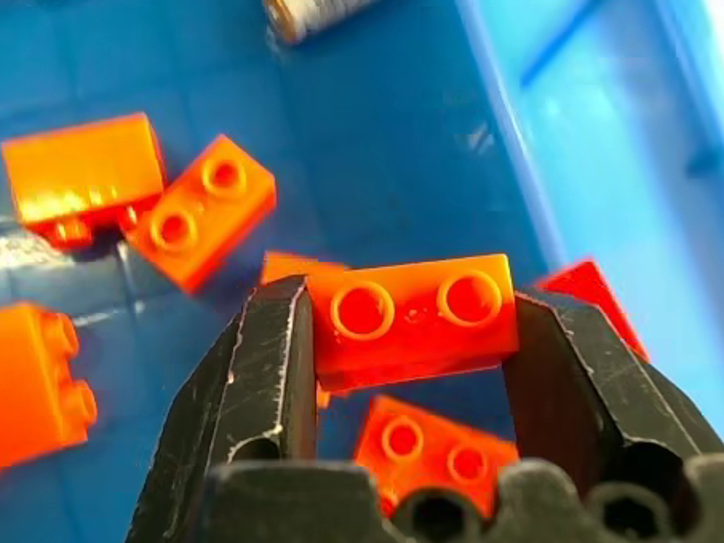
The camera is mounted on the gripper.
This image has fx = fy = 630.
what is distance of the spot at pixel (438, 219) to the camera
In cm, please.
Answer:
The camera is 15.6 cm from the spot at pixel (438, 219).
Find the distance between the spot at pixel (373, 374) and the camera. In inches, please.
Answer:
I'd estimate 4.2 in.
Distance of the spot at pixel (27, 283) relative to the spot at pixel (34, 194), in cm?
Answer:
That's roughly 2.4 cm.
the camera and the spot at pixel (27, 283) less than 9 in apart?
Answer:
yes
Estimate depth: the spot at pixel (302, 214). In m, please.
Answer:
I'd say 0.153 m.
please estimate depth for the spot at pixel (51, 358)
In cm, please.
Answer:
It's about 13.3 cm away.
